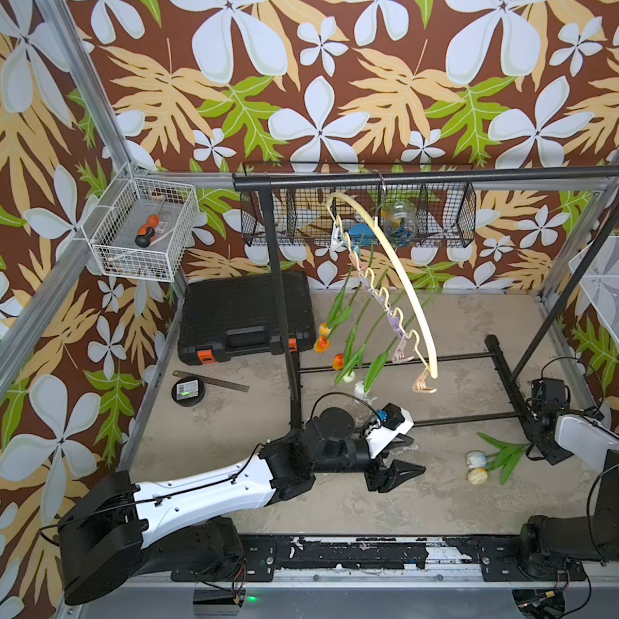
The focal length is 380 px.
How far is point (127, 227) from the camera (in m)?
0.872
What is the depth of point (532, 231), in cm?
109.4
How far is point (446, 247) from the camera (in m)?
1.140
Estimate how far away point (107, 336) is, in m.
0.871
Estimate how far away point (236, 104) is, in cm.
82.9
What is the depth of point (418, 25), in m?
0.715
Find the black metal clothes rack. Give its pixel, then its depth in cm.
(266, 183), 50.2 cm
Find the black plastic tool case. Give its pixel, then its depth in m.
(228, 321), 1.073 m
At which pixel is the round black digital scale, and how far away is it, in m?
(187, 392), 0.979 m
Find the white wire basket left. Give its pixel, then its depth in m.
(140, 229), 0.814 m
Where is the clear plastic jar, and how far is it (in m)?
(401, 229), 0.979 m
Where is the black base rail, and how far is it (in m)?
(311, 557), 0.768 m
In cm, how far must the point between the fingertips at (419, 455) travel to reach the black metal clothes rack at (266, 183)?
51.7
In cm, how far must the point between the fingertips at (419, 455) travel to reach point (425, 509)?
22.4
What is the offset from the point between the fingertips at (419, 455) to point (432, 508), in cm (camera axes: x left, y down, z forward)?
-5.6, 16.5, 14.3
